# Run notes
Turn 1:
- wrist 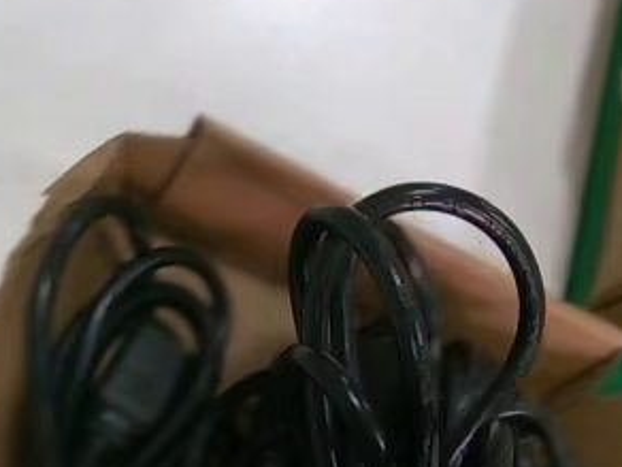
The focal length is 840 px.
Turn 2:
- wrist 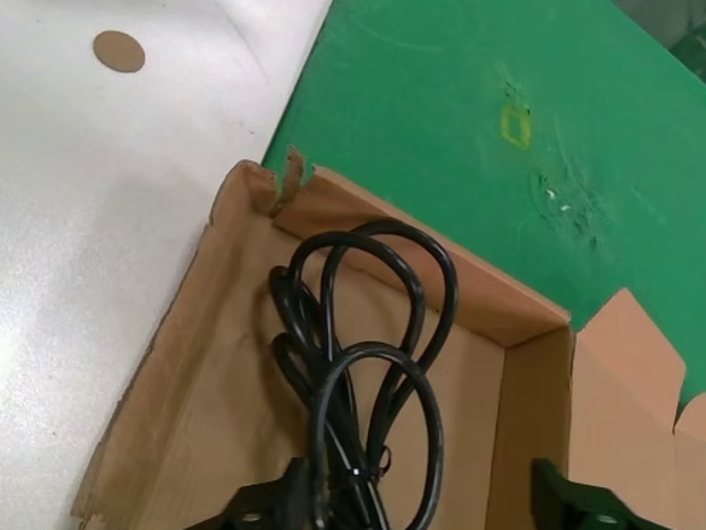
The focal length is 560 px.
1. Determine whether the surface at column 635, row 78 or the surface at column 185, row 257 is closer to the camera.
surface at column 185, row 257
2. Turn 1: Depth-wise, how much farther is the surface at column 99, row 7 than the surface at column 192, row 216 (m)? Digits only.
0.048
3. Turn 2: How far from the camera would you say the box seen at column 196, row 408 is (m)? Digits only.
0.250
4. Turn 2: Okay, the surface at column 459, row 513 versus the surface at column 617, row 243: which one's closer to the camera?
surface at column 459, row 513
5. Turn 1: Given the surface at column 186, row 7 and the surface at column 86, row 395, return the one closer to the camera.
surface at column 86, row 395
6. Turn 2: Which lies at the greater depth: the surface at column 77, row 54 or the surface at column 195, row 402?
surface at column 77, row 54
